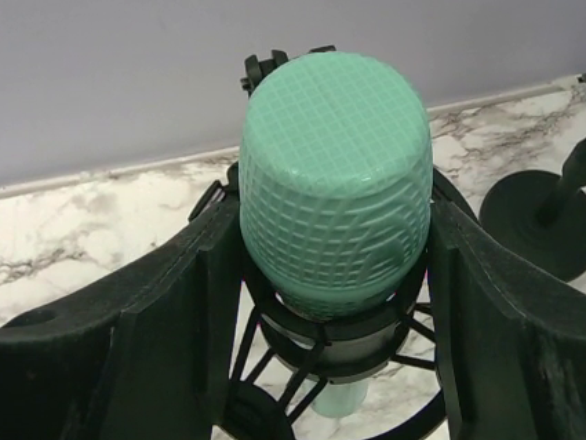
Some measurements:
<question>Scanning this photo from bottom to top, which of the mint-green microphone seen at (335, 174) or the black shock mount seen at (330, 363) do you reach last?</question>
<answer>The mint-green microphone.</answer>
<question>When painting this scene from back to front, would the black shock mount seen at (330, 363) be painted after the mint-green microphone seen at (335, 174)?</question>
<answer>No.</answer>
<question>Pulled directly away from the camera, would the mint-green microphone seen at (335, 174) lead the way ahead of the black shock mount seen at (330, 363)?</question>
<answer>No.</answer>
